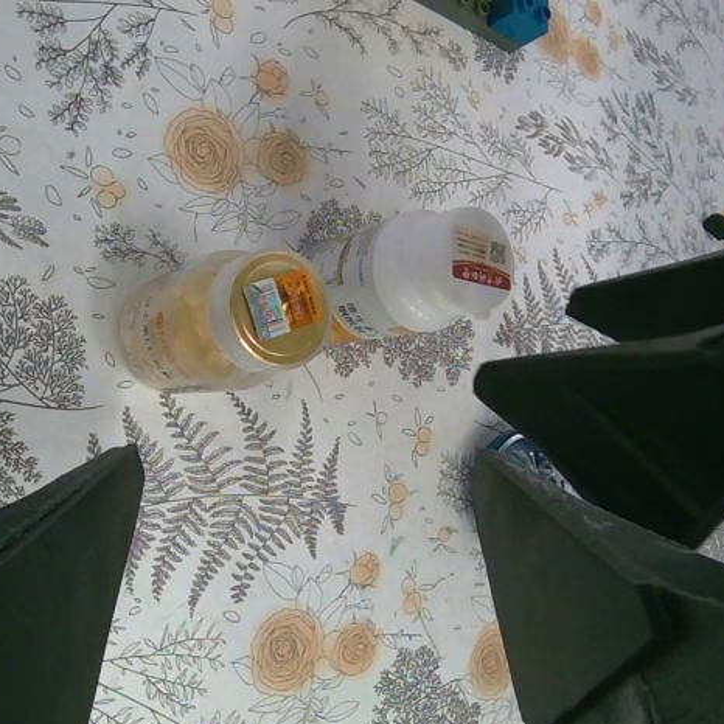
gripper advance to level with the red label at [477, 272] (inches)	4.3
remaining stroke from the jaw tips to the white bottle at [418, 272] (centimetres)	10.9
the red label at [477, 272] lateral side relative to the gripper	right
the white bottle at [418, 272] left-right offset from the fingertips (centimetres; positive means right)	+4.1
